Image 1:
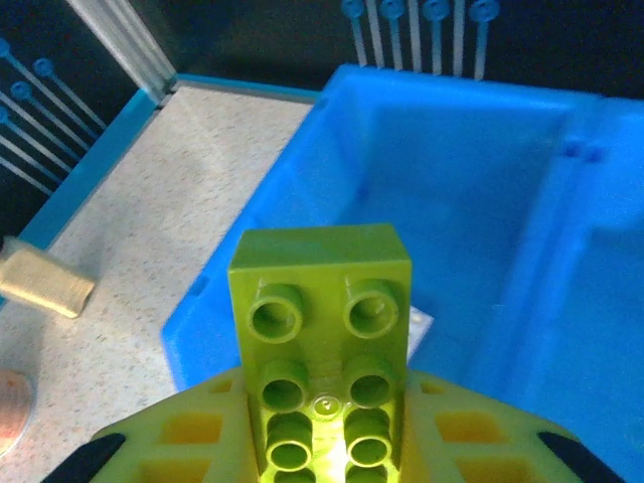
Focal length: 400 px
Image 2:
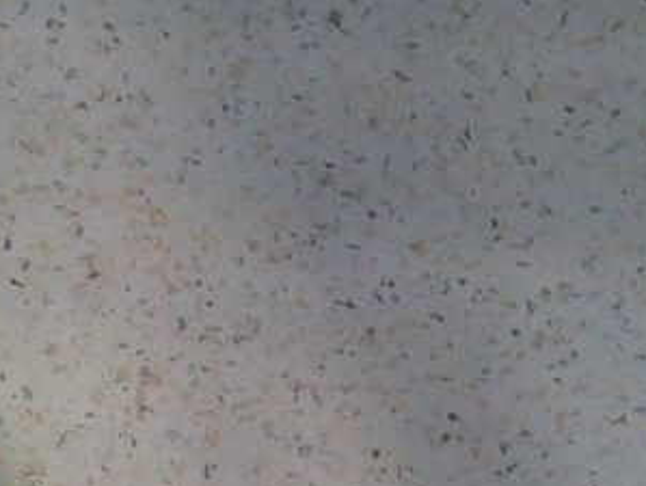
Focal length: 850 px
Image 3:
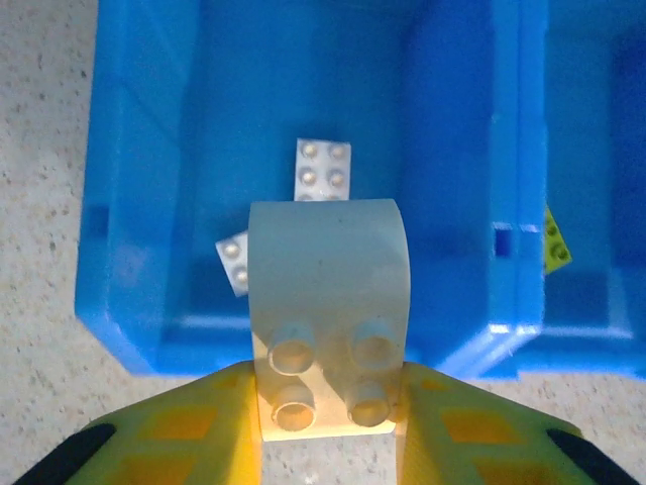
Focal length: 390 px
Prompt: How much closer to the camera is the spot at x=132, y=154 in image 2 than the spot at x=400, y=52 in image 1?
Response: 131 mm

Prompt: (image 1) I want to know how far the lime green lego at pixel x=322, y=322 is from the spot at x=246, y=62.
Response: 469 mm

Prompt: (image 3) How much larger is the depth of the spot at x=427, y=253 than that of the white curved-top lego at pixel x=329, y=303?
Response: 127 mm

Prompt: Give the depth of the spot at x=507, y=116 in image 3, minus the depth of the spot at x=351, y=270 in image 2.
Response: -61 mm

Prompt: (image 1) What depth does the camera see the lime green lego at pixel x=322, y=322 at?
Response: 72 mm

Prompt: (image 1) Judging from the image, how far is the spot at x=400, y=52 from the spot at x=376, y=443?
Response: 348 mm

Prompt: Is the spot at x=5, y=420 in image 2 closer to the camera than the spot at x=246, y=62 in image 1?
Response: yes

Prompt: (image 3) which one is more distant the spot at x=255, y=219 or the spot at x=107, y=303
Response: the spot at x=107, y=303

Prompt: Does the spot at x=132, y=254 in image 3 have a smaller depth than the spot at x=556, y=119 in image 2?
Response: yes

